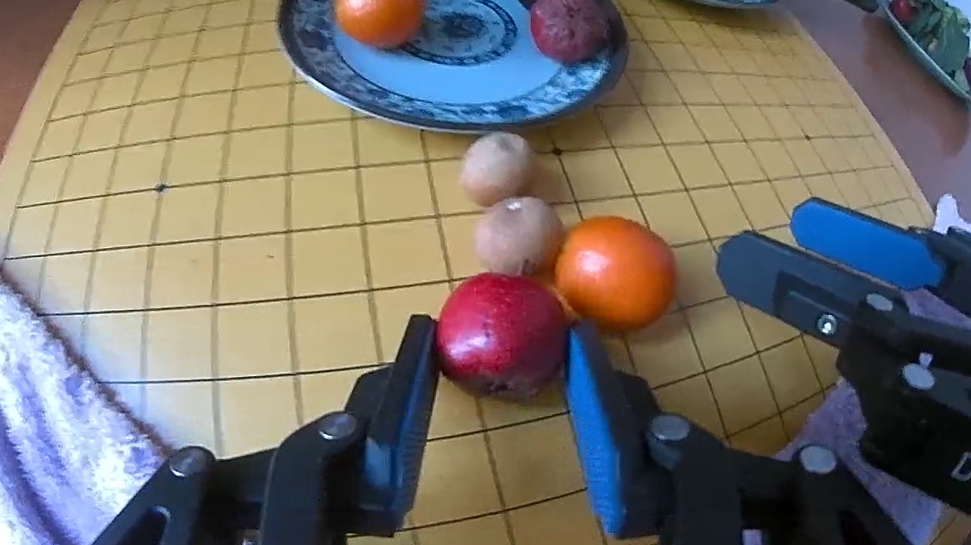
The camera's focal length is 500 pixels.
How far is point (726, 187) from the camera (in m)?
0.187
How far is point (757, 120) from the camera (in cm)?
21.6
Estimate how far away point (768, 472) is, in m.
0.067
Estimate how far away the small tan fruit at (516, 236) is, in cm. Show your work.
True span ≈ 2.4 cm
Opposite edges: (474, 236), (563, 236)
Apparent span = 563 - 474 = 89 px
Depth = focal length * true span / apparent span = 500 * 2.4 / 89 = 13.5 cm
